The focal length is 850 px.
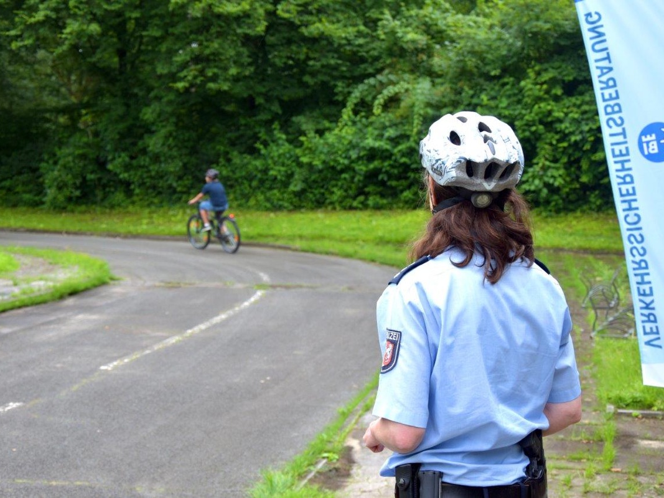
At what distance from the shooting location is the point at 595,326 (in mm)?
9350

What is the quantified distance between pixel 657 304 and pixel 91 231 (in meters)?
21.4

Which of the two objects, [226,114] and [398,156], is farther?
[226,114]

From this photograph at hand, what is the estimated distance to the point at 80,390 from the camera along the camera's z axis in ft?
24.3

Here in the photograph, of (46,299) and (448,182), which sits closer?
(448,182)

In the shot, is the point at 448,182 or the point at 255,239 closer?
the point at 448,182

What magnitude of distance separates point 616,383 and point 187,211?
22357 millimetres

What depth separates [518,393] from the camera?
246 cm

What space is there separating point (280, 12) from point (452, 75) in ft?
20.3

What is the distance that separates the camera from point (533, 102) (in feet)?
75.5

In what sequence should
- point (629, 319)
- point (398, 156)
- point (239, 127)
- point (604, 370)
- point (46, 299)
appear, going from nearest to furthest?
point (604, 370) < point (629, 319) < point (46, 299) < point (398, 156) < point (239, 127)

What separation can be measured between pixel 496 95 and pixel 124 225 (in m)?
11.4

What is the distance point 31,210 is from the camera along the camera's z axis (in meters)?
30.6

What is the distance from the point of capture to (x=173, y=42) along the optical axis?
27.1 meters

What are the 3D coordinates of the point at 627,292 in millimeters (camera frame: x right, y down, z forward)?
(3937, 576, 11408)

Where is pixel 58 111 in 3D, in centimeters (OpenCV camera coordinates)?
(-1044, -527, 3235)

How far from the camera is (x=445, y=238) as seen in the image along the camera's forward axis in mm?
2426

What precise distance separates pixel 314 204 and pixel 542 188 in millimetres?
7727

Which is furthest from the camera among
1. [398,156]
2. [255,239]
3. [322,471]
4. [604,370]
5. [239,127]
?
[239,127]

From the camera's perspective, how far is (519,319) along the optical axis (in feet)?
7.94

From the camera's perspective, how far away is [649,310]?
4.87 metres

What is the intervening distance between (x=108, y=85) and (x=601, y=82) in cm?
2852

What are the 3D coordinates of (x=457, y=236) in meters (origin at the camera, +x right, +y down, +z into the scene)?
(0.35, -0.03, 2.41)
